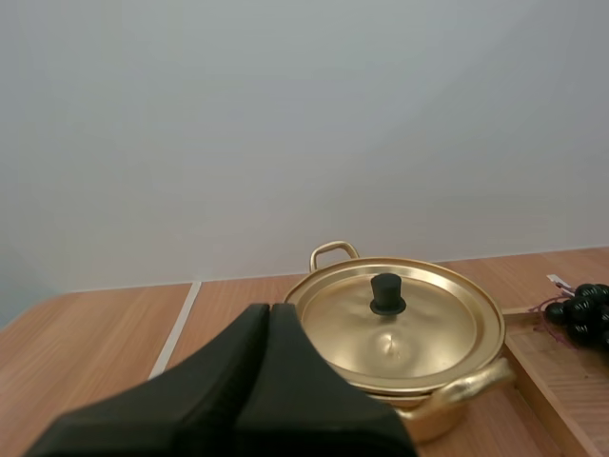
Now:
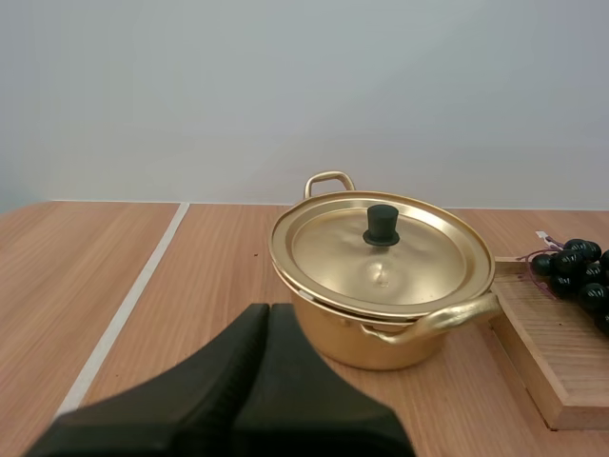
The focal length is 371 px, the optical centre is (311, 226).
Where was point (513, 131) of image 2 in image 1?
[506, 181]
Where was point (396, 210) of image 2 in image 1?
[398, 278]
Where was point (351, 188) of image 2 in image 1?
[355, 256]
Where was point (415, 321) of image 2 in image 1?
[430, 394]
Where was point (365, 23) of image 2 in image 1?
[350, 102]
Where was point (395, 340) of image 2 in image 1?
[412, 415]
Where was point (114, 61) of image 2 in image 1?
[125, 160]
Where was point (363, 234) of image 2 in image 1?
[370, 304]
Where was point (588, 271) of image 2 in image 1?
[604, 317]
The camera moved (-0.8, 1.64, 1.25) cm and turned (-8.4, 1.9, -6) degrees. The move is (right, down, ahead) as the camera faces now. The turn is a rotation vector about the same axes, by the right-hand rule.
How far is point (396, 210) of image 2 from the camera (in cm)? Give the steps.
In image 1: (398, 278)
Lens distortion: small
Corrected for the turn = (398, 278) rotated by (8.4, -1.9, 6) degrees = (381, 231)
Shift in y = 231 - 210 = 21 px
Pixels from centre = 231 - 226 = 5 px
Depth = (focal length * move down - pixels from centre * move ahead) / shift = (371 * 1.64 - 5 * 1.25) / 21 = (608.44 - 6.25) / 21 = 602.19 / 21 = 28.7 cm
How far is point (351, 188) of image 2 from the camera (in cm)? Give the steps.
In image 1: (355, 256)
Lens distortion: small
Corrected for the turn = (355, 256) rotated by (8.4, -1.9, 6) degrees = (342, 205)
Shift in y = 205 - 188 = 17 px
Pixels from centre = 205 - 226 = -21 px
Depth = (focal length * move down - pixels from centre * move ahead) / shift = (371 * 1.64 - (-21) * 1.25) / 17 = (608.44 - (-26.25)) / 17 = 634.69 / 17 = 37.3 cm
